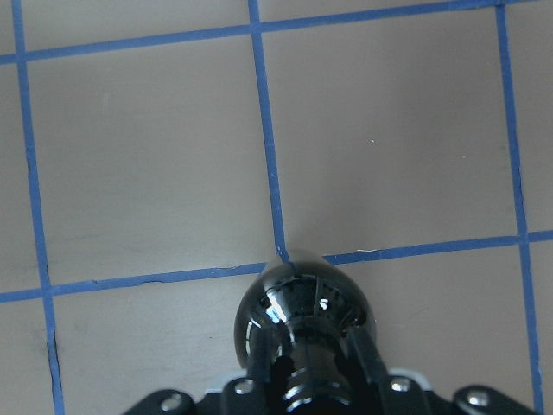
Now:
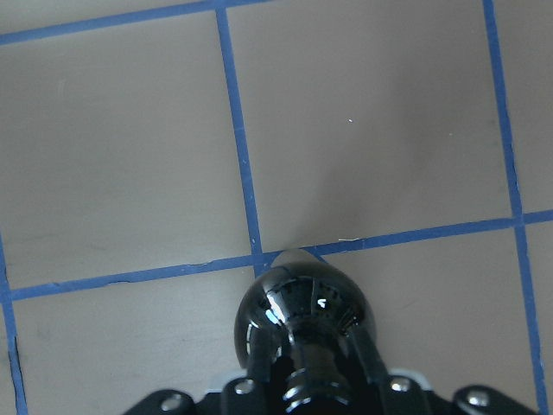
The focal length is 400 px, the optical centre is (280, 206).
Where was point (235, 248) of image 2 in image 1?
[262, 254]
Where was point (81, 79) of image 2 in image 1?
[125, 92]
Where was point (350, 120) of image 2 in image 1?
[372, 141]
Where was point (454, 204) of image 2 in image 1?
[465, 221]
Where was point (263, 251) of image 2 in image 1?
[288, 258]
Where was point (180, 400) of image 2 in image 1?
on the gripper
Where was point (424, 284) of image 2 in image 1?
[435, 294]
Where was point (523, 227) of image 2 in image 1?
[527, 245]
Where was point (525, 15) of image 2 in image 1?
[537, 50]
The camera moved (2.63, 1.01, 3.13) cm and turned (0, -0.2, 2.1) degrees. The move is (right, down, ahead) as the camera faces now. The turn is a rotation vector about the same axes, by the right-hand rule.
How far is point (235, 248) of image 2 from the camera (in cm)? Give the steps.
Match in image 1: (262, 254)
Lens distortion: small
With the camera's turn undone = (262, 254) rotated by (0, 0.2, -2.1) degrees = (265, 255)
Disparity in x = 265 − 235 = 30 px
Pixels from centre = 265 − 280 = -15 px
Depth = (focal length × move right − pixels from centre × move ahead) ÷ disparity = (400 × 2.63 − (-15) × 3.13) ÷ 30 = (1052 − (-46.95)) ÷ 30 = 1098.95 ÷ 30 = 36.6 cm
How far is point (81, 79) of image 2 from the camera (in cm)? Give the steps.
Match in image 1: (125, 92)
Lens distortion: small
With the camera's turn undone = (125, 92) rotated by (0, 0.2, -2.1) degrees = (123, 98)
Disparity in x = 123 − 81 = 42 px
Pixels from centre = 123 − 280 = -157 px
Depth = (focal length × move right − pixels from centre × move ahead) ÷ disparity = (400 × 2.63 − (-157) × 3.13) ÷ 42 = (1052 − (-491.41)) ÷ 42 = 1543.41 ÷ 42 = 36.7 cm
